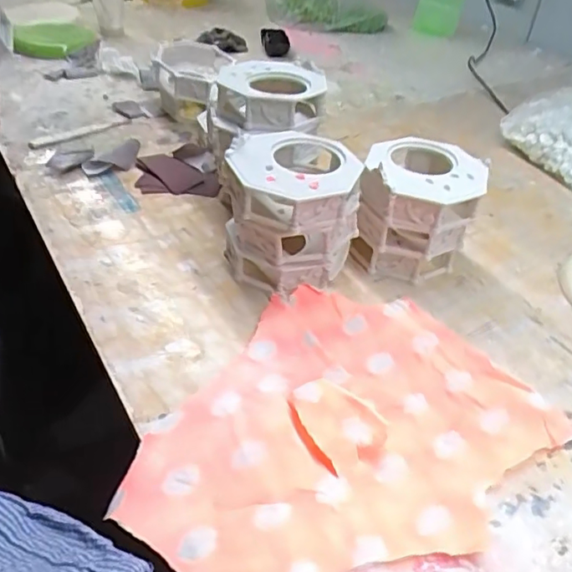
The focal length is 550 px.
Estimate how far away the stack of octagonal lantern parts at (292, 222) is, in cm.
52.3
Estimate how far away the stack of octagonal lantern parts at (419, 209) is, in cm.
56.4
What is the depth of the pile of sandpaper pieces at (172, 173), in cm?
68.2
